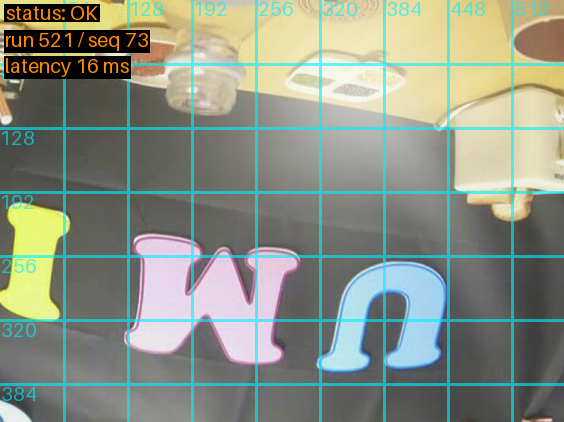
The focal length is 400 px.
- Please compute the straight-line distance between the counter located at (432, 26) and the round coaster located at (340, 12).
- 11 cm.
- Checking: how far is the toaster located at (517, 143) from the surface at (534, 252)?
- 65 cm.
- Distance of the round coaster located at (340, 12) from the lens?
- 34 cm.
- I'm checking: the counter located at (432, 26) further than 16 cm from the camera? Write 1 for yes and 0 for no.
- 1
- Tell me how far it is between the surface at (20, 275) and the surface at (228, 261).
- 46 cm.
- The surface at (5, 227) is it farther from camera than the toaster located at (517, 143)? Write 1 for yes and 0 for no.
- 1
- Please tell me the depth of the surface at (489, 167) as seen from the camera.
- 57 cm.
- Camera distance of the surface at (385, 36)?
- 40 cm.
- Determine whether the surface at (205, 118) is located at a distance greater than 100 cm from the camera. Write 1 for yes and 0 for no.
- 0
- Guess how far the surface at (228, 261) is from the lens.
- 80 cm.
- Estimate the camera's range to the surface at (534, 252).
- 97 cm.
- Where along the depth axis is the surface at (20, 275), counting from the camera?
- 72 cm.
